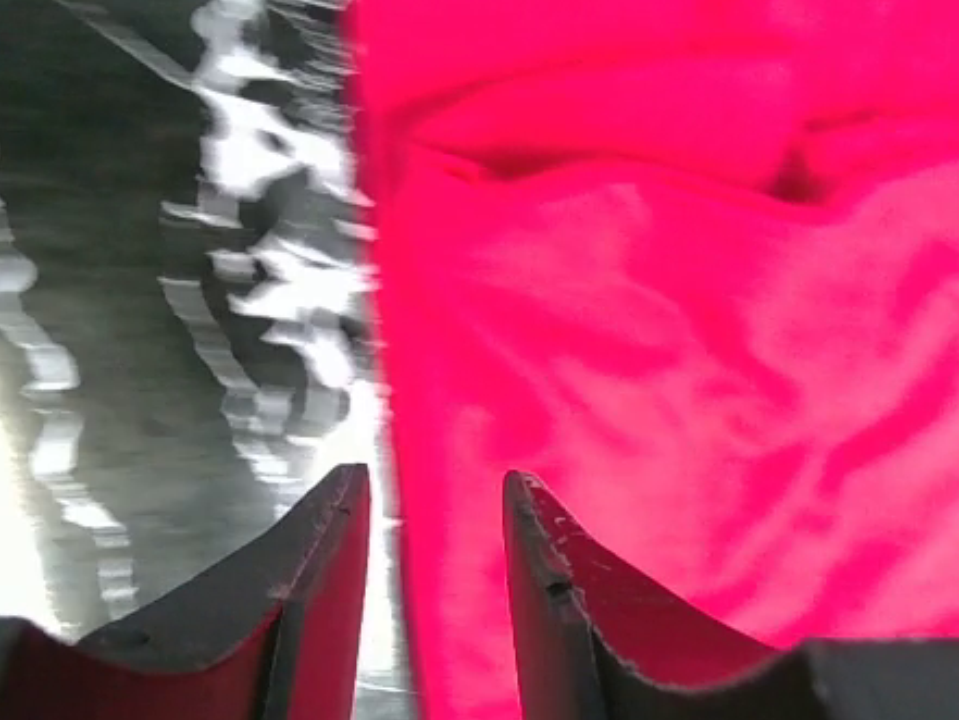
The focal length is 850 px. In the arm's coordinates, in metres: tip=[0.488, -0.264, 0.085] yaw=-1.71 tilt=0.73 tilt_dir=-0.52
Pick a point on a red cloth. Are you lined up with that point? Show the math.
Red cloth: pixel (716, 131)
Spot straight below the gripper: (353, 409)
Gap right in the picture ≈ 0.090 m
Gap up in the picture ≈ 0.069 m
Picture right, in the arm's axes = (cos(yaw), sin(yaw)) = (cos(-1.71), sin(-1.71)) = (-0.139, -0.990)
Picture up, in the arm's axes = (-sin(yaw), cos(yaw)) = (0.990, -0.139)
Move = gap right × picture right + gap up × picture up = 0.090 × (-0.139, -0.990) + 0.069 × (0.990, -0.139) = (0.056, -0.099) m
Goal = tip + move = (0.488, -0.264) + (0.056, -0.099) = (0.544, -0.363) m
Length of the move = √(0.056² + (-0.099)²) = 0.114 m
Lined up (within 0.02 m)? 0.114 ≥ 0.02, so no
